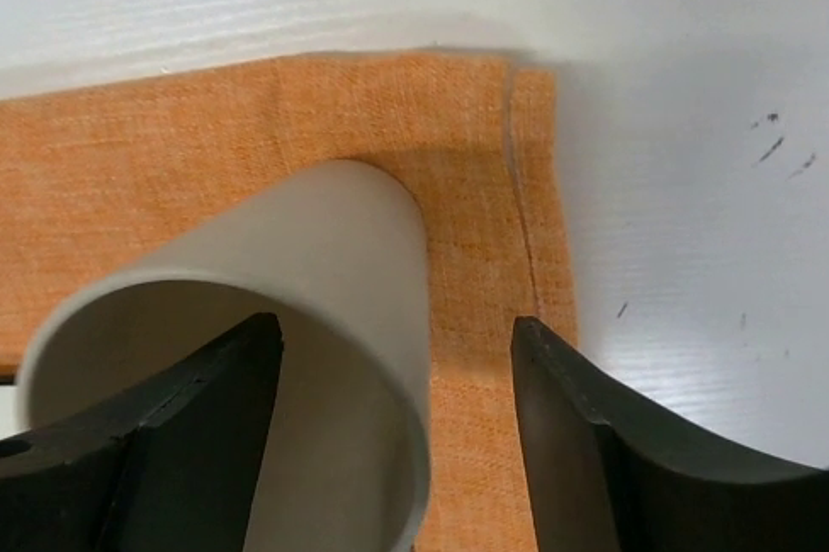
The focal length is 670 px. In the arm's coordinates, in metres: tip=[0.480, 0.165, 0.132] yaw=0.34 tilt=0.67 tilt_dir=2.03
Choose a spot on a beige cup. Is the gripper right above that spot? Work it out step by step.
Beige cup: at (323, 250)
Spot straight below the gripper: (393, 330)
Gap right in the picture ≈ -0.015 m
Gap up in the picture ≈ 0.018 m
Picture right, in the arm's axes = (cos(yaw), sin(yaw)) = (cos(0.34), sin(0.34)) = (0.943, 0.333)
Picture up, in the arm's axes = (-sin(yaw), cos(yaw)) = (-0.333, 0.943)
Move = gap right * picture right + gap up * picture up = -0.015 * (0.943, 0.333) + 0.018 * (-0.333, 0.943) = (-0.020, 0.012) m
Goal = tip + move = (0.480, 0.165) + (-0.020, 0.012) = (0.460, 0.177) m
Length of the move = sqrt((-0.020)^2 + 0.012^2) = 0.023 m
Lined up (within 0.02 m)? 0.023 >= 0.02, so no
